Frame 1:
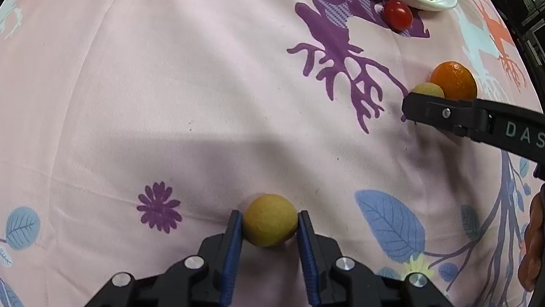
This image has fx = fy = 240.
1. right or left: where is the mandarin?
right
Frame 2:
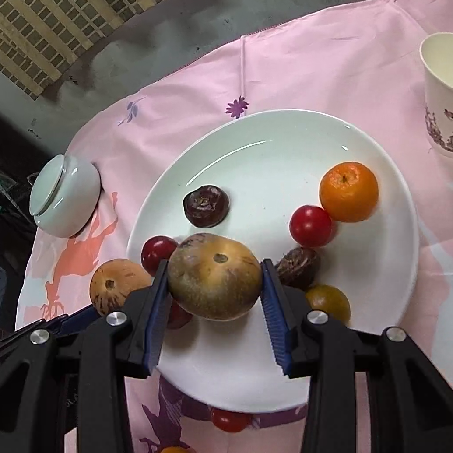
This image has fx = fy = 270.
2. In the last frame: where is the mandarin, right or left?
right
